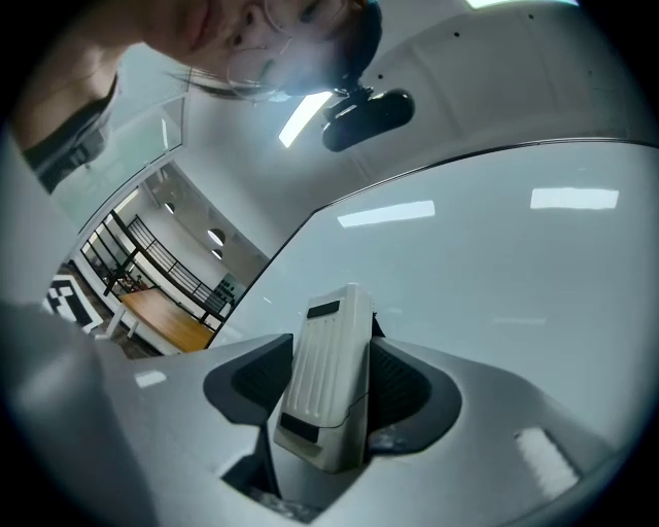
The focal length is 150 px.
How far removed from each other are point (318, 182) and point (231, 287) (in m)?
4.67

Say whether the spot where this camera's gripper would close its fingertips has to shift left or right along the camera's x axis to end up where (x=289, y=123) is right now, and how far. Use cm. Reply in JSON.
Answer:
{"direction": "left", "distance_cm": 41.3}

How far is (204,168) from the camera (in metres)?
1.75

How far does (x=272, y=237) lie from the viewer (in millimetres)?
2498

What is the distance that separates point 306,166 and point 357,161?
66.8 cm

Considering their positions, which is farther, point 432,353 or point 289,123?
point 289,123

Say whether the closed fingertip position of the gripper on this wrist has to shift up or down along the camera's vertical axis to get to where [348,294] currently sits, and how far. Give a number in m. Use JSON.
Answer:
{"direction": "up", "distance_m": 0.031}

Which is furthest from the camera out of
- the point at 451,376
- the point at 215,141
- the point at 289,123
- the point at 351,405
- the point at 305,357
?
the point at 215,141

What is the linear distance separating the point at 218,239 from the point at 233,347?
153.52 inches

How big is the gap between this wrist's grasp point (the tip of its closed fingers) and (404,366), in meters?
0.06

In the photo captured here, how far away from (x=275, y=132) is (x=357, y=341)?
2.33m

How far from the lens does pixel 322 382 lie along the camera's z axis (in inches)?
2.98

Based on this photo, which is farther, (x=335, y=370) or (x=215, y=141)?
(x=215, y=141)

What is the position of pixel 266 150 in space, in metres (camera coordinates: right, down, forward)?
(-0.875, -1.500, 1.752)

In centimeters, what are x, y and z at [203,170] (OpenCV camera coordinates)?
(-191.8, -137.6, 174.7)

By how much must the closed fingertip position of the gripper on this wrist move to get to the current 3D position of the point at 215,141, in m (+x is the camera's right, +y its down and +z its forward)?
(-1.799, -1.940, 1.629)

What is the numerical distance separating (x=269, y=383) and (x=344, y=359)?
43mm

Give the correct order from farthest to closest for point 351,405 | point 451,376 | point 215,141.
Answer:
point 215,141 > point 351,405 > point 451,376

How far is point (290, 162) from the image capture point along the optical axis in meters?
1.80

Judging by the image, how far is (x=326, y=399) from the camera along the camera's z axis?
0.07 m

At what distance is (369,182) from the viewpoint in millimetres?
1683

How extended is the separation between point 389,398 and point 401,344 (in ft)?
0.10

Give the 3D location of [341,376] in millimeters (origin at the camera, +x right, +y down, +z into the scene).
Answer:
(6, 63, 74)

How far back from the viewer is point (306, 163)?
5.784 feet

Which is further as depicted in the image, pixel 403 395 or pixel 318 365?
pixel 318 365

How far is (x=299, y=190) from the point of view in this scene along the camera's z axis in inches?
81.41

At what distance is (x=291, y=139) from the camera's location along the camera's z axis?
138.4cm
